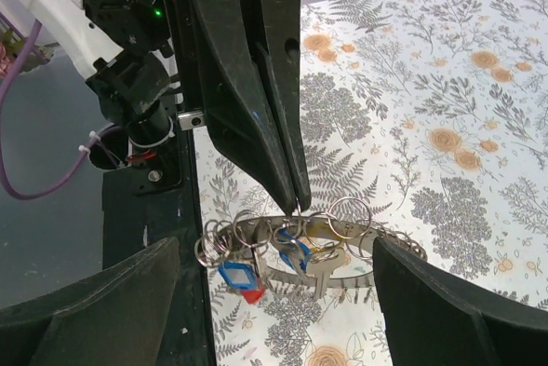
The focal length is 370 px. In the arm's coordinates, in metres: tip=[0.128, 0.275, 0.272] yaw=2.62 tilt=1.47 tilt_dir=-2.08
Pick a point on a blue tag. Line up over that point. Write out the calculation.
Blue tag: at (282, 232)
Where the gripper would land: (302, 362)
Gap right in the picture: about 0.000 m
Gap up in the picture: about 0.026 m
Picture right, in the arm's axes = (cos(yaw), sin(yaw)) = (cos(2.62), sin(2.62)) = (-0.867, 0.498)
Picture up, in the arm's axes = (-sin(yaw), cos(yaw)) = (-0.498, -0.867)
Move = gap right * picture right + gap up * picture up = 0.000 * (-0.867, 0.498) + 0.026 * (-0.498, -0.867) = (-0.013, -0.023) m
Target = tip + move = (0.128, 0.275) + (-0.013, -0.023) = (0.115, 0.252) m
Distance to move = sqrt((-0.013)^2 + (-0.023)^2) = 0.026 m
Lined up already (within 0.02 m)? 0.026 >= 0.02, so no
